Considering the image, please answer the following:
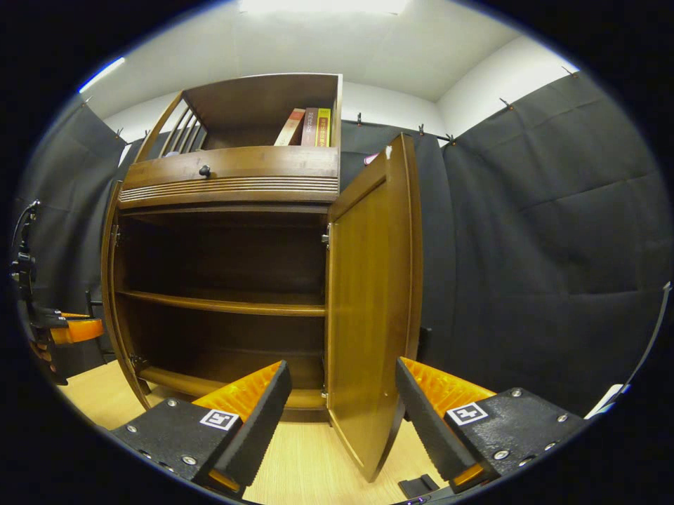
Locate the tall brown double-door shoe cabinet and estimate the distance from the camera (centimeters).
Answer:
(230,175), 41.7 centimeters

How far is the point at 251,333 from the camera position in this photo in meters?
0.785

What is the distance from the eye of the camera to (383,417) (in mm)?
160

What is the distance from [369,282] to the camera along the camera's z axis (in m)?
0.230

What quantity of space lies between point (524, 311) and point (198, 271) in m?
1.242

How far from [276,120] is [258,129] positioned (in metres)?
0.116

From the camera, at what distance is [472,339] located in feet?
2.709

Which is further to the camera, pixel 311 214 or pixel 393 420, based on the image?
pixel 311 214

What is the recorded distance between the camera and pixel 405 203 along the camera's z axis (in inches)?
6.31

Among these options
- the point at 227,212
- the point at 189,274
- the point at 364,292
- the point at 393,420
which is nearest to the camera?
the point at 393,420

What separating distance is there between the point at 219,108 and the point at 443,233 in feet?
3.997

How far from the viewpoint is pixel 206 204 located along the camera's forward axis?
0.409 metres

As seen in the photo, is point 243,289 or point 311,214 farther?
point 243,289

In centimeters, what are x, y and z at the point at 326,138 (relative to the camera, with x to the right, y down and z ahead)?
(-3.1, -40.2, 61.8)

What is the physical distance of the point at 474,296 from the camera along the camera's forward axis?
881mm

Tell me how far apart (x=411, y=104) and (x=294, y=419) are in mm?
2818

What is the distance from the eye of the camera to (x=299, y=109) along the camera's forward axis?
639 mm

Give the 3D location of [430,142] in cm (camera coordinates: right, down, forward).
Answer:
(56.7, -75.8, 113.3)

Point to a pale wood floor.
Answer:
(305, 470)
